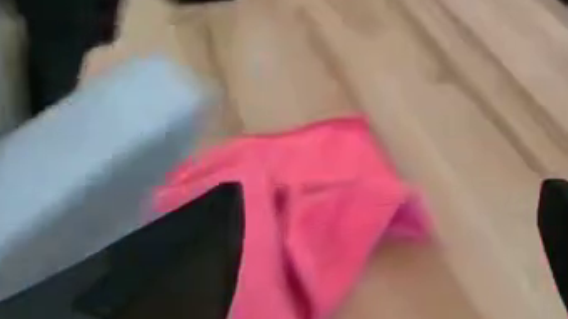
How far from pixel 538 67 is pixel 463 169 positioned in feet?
0.584

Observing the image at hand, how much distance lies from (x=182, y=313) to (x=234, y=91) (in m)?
0.438

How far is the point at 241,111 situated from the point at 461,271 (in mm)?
232

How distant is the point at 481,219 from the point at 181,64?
0.312m

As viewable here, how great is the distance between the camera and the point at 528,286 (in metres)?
0.368

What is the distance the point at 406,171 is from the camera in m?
0.440

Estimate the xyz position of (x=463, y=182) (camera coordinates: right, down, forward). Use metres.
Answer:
(0.147, 0.019, 0.430)

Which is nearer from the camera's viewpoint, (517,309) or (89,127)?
(89,127)

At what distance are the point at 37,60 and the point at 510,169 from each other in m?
0.384

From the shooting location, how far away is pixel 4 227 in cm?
12.8

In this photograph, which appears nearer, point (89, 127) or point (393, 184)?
point (89, 127)

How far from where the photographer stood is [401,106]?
49.1 cm

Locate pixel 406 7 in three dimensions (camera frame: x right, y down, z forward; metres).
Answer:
(0.142, -0.176, 0.600)

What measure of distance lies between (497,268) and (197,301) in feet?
1.134

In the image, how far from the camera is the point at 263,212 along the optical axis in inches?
14.73

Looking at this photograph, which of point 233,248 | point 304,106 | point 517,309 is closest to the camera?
point 233,248

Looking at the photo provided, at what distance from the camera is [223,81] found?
516mm

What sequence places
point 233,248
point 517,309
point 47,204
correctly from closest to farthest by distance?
1. point 233,248
2. point 47,204
3. point 517,309

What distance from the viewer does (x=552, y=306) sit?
0.359 m

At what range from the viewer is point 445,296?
365 millimetres

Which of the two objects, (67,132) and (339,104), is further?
(339,104)

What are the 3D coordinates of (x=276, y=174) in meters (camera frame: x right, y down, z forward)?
(-0.004, 0.011, 0.408)

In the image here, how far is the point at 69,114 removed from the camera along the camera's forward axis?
5.85 inches
